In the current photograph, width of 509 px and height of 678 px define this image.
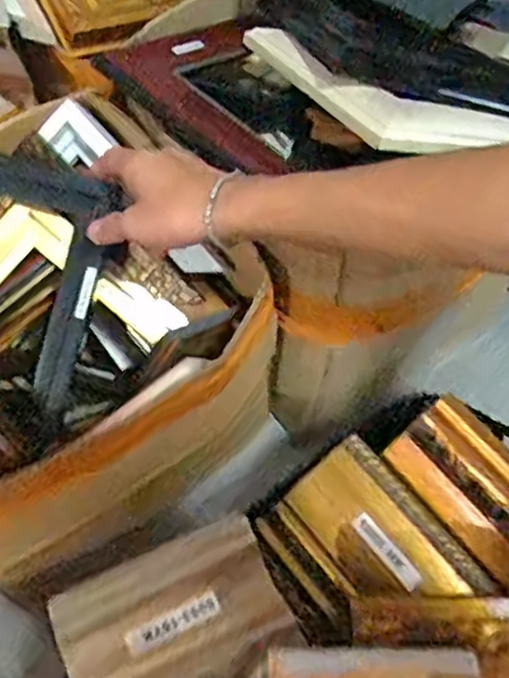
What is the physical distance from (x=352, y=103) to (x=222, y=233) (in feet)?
0.486

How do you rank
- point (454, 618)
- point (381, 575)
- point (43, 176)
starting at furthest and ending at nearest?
point (43, 176)
point (381, 575)
point (454, 618)

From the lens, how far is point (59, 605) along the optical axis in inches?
16.79

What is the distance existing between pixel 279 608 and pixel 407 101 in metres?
0.351

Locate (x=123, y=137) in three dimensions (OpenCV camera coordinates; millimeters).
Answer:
(-110, -170, 573)

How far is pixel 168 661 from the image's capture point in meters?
0.421

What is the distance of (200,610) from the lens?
0.440 m

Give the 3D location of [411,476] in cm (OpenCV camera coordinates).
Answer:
(10.3, 8.9, 49.1)

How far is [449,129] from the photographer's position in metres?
0.487

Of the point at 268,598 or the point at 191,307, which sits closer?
the point at 268,598

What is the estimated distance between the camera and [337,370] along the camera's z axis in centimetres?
65.0

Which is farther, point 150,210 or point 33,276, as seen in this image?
point 33,276

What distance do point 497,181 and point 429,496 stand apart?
0.738ft

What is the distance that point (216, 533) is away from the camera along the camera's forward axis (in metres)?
0.455

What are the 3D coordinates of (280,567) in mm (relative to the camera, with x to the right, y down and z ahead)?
(15, 145, 476)

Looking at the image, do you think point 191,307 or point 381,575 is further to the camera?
point 191,307

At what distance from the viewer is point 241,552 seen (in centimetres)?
44.7

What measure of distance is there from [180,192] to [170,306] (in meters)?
0.157

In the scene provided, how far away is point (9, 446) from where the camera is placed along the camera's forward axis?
528mm

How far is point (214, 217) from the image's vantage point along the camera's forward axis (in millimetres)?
413

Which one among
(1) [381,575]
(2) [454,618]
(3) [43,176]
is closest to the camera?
(2) [454,618]

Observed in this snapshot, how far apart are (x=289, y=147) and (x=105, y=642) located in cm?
37.7

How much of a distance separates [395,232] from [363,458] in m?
0.172
